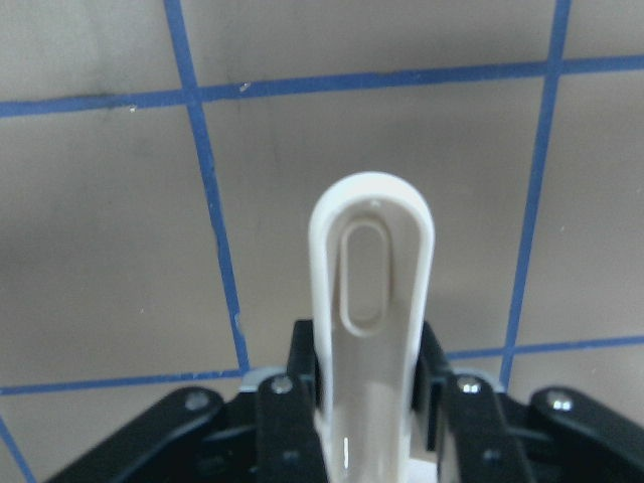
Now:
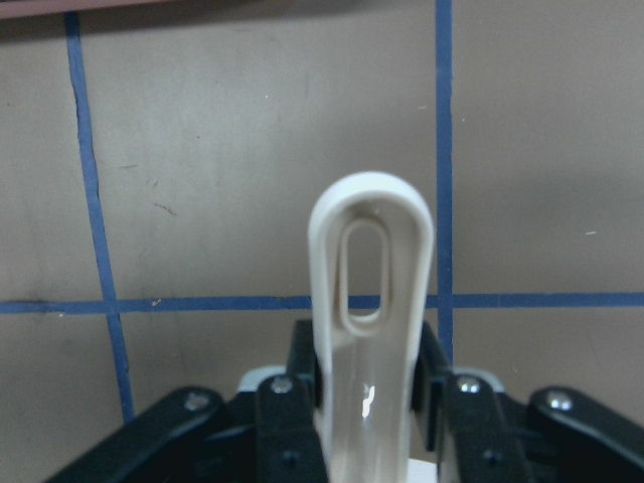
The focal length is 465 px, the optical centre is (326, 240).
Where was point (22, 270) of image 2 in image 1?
[79, 56]
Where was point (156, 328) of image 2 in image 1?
[246, 117]
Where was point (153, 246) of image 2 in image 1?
[240, 17]
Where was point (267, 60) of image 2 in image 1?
out of view
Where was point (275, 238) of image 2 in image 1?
out of view
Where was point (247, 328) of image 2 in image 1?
[346, 111]
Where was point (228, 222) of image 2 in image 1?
out of view
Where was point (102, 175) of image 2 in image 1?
out of view
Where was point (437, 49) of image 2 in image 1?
out of view
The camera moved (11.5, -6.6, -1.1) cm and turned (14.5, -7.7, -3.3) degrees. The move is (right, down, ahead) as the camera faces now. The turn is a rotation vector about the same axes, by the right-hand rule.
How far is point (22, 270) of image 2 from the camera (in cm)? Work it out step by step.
Match in image 1: (79, 56)
Lens distortion: small
Without the rotation = (79, 56) rotated by (-14.5, 7.7, 3.3) degrees = (173, 178)
Disparity in x = 173 - 22 = 151 px
Pixels from centre = 173 - 326 = -153 px
Depth = (focal length * move right - pixels from centre * move ahead) / disparity = (465 * 11.5 - (-153) * (-1.1)) / 151 = (5347.5 - 168.3) / 151 = 5179.2 / 151 = 34.3 cm
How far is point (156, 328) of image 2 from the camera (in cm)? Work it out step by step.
Match in image 1: (246, 117)
Lens distortion: small
Without the rotation = (246, 117) rotated by (-14.5, 7.7, 3.3) degrees = (315, 236)
Disparity in x = 315 - 156 = 159 px
Pixels from centre = 315 - 326 = -11 px
Depth = (focal length * move right - pixels from centre * move ahead) / disparity = (465 * 11.5 - (-11) * (-1.1)) / 159 = (5347.5 - 12.1) / 159 = 5335.4 / 159 = 33.6 cm
